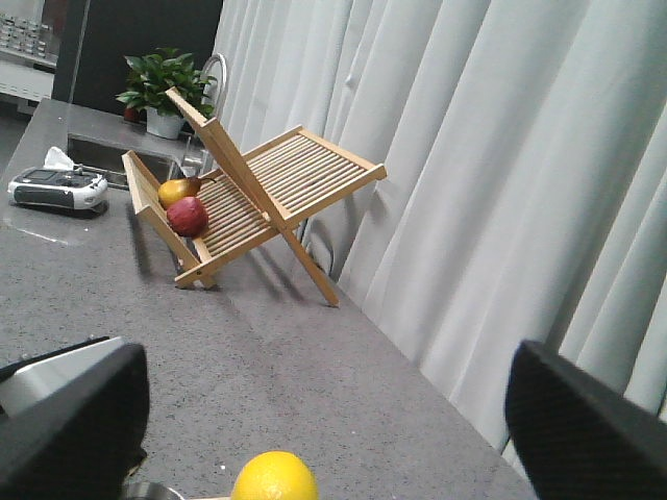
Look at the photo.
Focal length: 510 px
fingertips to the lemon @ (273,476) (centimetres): 29.9
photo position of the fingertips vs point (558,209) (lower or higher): lower
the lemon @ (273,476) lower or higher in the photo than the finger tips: lower
